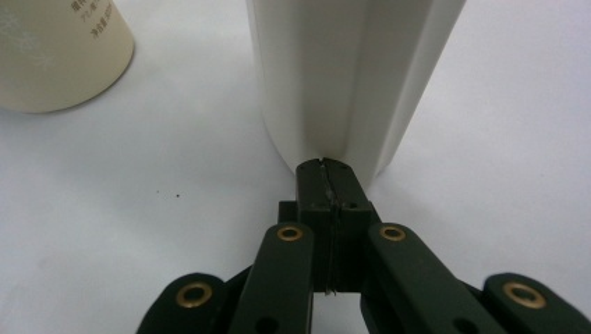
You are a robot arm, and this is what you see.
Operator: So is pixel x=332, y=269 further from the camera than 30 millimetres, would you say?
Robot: yes
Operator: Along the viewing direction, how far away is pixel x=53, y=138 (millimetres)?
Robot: 148
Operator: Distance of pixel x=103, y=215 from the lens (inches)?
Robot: 5.0
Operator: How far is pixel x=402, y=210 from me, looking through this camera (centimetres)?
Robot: 12.4
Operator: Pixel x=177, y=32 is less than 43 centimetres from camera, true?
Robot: yes
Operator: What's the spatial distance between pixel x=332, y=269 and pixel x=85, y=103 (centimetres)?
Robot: 15.5
